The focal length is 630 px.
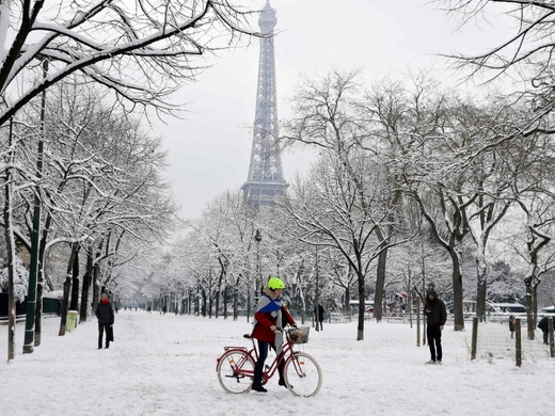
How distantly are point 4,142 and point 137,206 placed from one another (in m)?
10.4

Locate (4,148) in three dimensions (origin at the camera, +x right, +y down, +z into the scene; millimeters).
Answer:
(-7021, -1526, 16271)

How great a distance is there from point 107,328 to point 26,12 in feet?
44.2

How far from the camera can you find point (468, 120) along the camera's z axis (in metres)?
23.5

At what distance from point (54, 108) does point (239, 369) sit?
48.8 feet

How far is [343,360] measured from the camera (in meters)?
15.7

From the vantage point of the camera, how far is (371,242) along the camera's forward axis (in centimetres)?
4697

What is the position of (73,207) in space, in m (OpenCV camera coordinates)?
(-5.38, -0.01, 16.68)

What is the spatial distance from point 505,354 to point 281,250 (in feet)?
97.8

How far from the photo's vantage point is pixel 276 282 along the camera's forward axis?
9.39 m

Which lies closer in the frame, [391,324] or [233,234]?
[391,324]

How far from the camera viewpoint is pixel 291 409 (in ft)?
28.2

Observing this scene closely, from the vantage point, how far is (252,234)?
52.5m

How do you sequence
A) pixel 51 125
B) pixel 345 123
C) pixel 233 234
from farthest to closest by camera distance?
pixel 233 234 → pixel 345 123 → pixel 51 125

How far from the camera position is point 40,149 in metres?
16.0

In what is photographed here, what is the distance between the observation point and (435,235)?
94.0ft

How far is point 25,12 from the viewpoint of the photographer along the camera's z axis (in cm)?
716

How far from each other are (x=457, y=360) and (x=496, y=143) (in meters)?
7.78

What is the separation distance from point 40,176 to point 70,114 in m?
5.73

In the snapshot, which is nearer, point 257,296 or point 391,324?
point 391,324

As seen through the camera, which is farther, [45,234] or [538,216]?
[538,216]

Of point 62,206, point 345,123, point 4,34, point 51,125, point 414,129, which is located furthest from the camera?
point 345,123

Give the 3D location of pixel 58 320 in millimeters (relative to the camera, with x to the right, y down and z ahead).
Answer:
(-13782, 7073, 39903)
